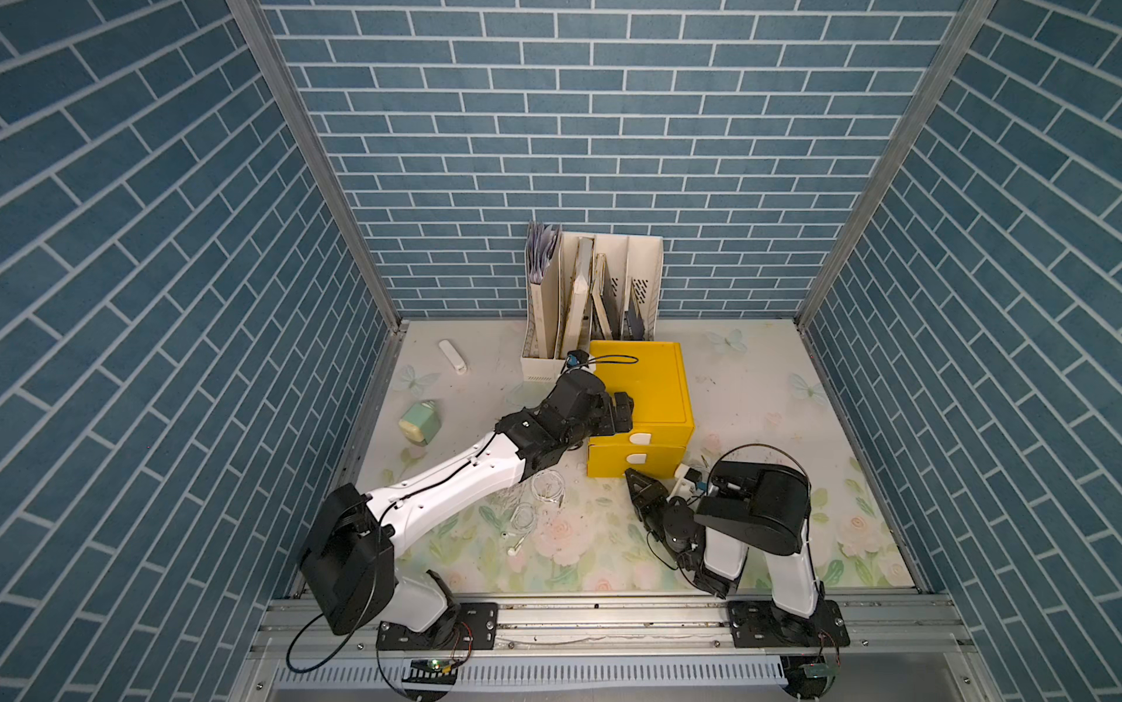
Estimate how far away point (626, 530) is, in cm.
86.4
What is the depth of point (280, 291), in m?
0.810
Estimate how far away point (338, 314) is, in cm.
100.3
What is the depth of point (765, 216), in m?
1.029
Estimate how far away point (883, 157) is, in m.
0.912
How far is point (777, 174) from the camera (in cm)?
94.7
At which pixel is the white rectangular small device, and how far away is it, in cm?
(459, 366), 109.5 cm
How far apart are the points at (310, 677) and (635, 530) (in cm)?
60.2
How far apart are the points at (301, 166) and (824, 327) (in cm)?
131.7
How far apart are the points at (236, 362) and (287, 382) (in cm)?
12.7
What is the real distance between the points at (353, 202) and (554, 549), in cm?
88.1
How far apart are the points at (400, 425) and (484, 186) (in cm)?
56.2
